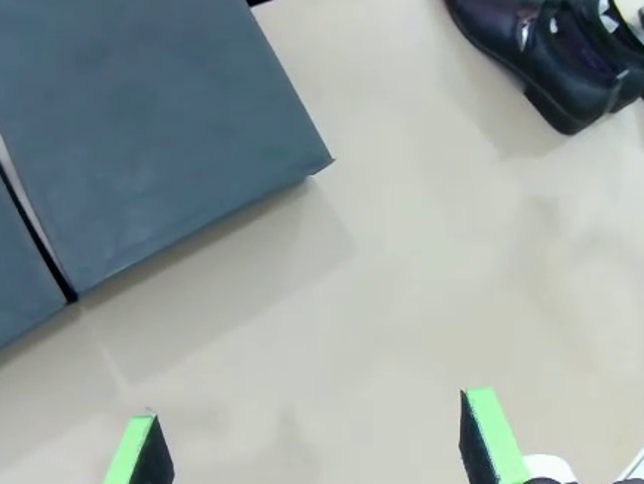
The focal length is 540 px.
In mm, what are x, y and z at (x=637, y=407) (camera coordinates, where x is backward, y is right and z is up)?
(-463, 321, -164)

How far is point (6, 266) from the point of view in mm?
317

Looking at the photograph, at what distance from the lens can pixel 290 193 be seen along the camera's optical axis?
0.459 m

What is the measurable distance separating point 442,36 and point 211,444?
0.481 meters

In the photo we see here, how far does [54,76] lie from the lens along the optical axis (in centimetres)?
34.3

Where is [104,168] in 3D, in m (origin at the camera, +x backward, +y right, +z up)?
(-0.350, -0.150, 0.052)

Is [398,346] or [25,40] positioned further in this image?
[398,346]

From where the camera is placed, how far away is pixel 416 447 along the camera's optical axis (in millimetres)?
406

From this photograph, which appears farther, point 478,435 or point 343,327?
point 343,327

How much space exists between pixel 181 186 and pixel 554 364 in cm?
36.0

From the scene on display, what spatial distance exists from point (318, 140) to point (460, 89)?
22.0cm

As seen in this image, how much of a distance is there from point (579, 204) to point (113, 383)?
0.481 m

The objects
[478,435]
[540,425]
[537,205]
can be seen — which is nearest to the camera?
[478,435]

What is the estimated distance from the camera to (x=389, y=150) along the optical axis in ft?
1.629

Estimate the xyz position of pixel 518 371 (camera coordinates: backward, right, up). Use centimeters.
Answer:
(-44.8, 17.5, -11.4)

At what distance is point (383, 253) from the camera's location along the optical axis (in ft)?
1.505

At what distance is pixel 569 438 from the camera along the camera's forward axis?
43.6cm

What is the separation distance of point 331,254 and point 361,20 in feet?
0.893

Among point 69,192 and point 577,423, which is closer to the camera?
point 69,192

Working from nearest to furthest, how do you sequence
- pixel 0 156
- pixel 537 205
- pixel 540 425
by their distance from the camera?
pixel 0 156 → pixel 540 425 → pixel 537 205

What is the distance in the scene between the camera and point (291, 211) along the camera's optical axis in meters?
0.454

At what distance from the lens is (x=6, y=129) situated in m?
0.328

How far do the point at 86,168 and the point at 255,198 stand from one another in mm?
122
